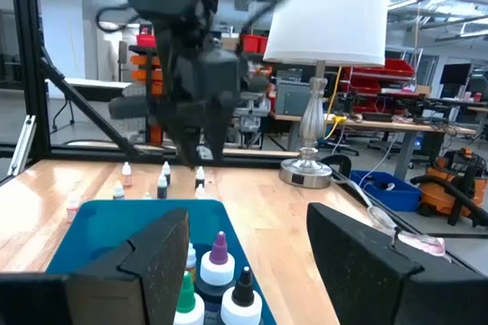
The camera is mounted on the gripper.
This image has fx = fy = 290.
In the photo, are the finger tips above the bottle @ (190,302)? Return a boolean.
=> True
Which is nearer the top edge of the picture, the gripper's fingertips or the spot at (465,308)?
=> The gripper's fingertips
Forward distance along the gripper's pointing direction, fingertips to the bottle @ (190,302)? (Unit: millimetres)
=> 49
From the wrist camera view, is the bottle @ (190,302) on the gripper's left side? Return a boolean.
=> True
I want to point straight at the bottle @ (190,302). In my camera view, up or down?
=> down
